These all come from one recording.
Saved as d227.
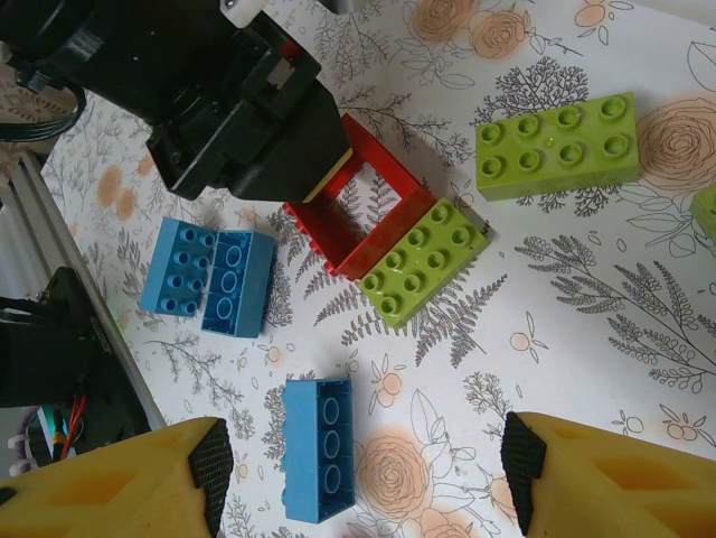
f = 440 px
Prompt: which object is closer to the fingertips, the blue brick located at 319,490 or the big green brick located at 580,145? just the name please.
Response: The blue brick.

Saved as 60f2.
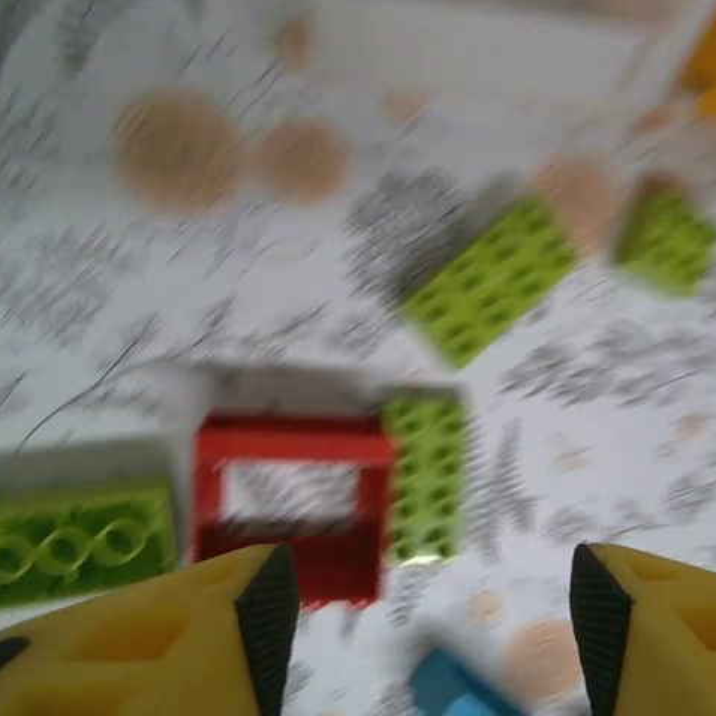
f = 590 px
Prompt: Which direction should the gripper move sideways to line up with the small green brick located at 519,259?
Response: Right.

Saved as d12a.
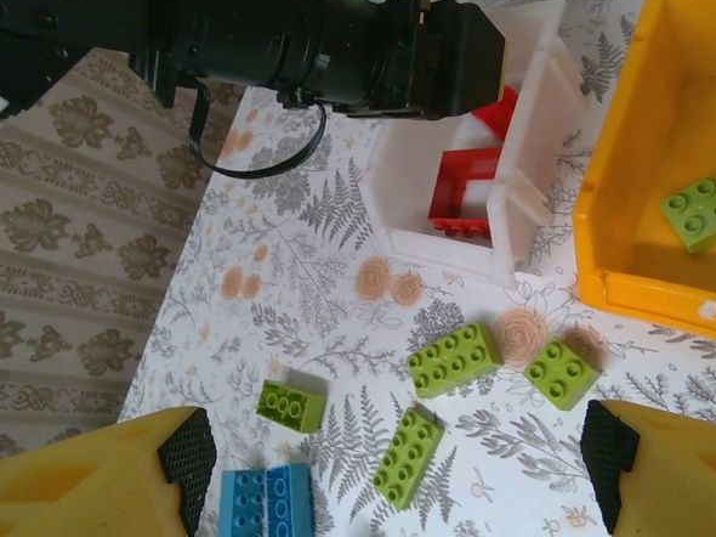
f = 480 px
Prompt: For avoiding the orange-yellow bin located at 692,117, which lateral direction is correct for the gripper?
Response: Left.

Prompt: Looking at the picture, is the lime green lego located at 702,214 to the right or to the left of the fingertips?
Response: Right.

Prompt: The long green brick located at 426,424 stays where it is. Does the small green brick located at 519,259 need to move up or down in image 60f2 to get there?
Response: Down.

